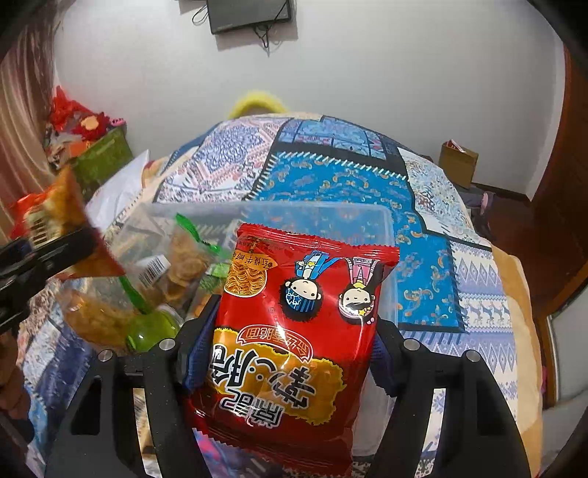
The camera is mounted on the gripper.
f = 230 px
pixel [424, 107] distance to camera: 88 centimetres
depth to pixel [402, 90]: 85 centimetres
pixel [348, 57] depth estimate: 78 centimetres
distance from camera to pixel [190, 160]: 36 centimetres
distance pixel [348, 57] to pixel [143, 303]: 121 centimetres
